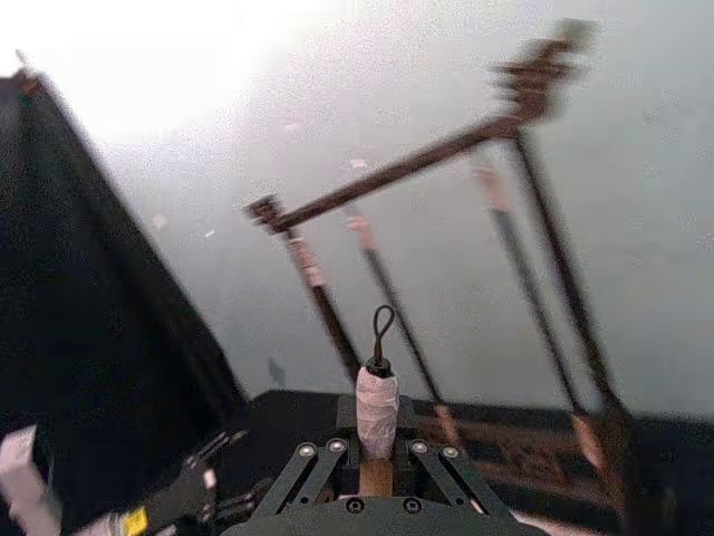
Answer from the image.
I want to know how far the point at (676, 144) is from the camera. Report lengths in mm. about 341 mm
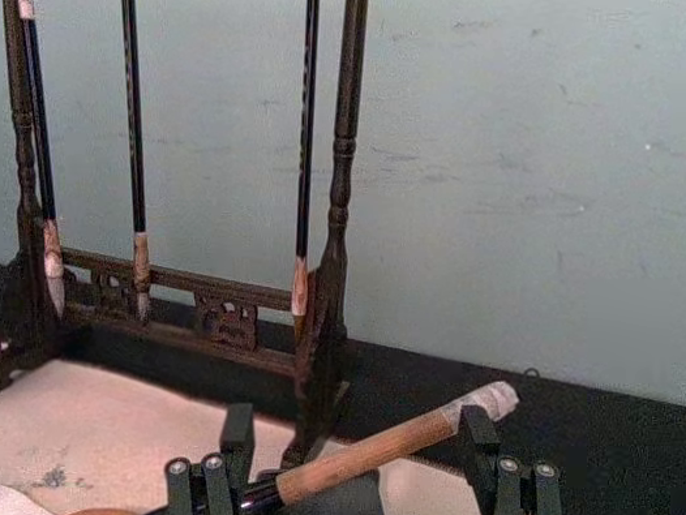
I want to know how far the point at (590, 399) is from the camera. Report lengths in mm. about 430 mm
